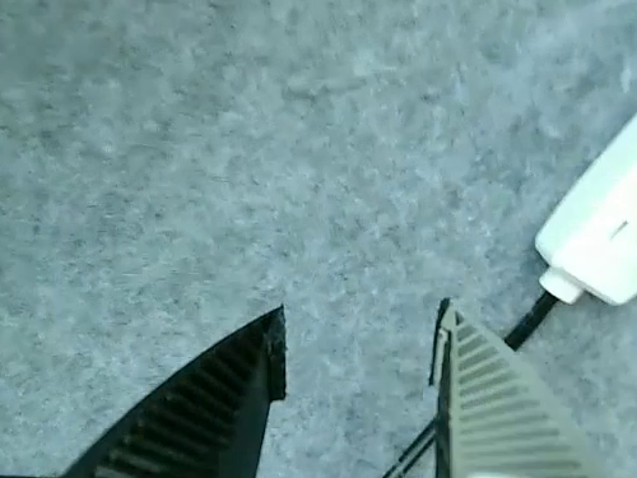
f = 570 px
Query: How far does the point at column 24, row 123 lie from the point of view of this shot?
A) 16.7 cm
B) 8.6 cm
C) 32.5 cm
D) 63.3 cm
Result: A) 16.7 cm
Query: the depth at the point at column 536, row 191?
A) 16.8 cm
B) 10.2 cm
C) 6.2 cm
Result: A) 16.8 cm
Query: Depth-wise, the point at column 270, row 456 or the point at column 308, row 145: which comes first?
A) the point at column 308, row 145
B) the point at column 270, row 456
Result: A) the point at column 308, row 145
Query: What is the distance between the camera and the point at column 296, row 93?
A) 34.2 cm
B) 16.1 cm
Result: B) 16.1 cm
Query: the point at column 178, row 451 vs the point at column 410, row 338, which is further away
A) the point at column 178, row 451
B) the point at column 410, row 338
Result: B) the point at column 410, row 338
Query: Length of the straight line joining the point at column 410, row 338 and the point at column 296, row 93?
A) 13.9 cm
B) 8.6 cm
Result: B) 8.6 cm
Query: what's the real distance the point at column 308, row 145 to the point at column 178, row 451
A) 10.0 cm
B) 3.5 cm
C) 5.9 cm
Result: A) 10.0 cm
